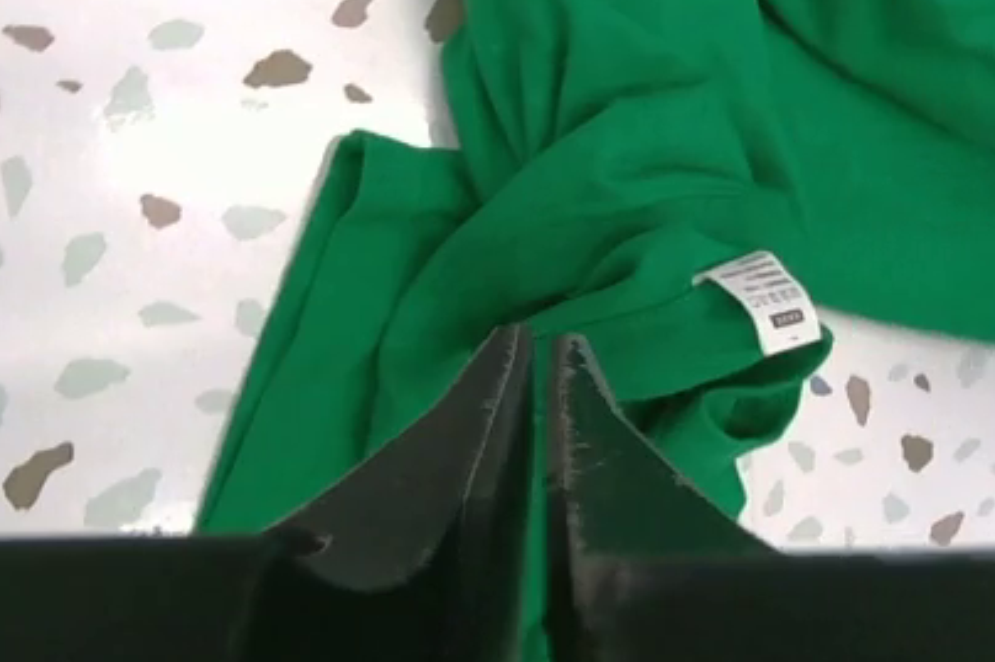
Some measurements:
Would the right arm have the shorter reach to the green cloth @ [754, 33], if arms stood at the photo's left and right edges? Yes
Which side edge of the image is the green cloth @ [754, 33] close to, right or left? Right
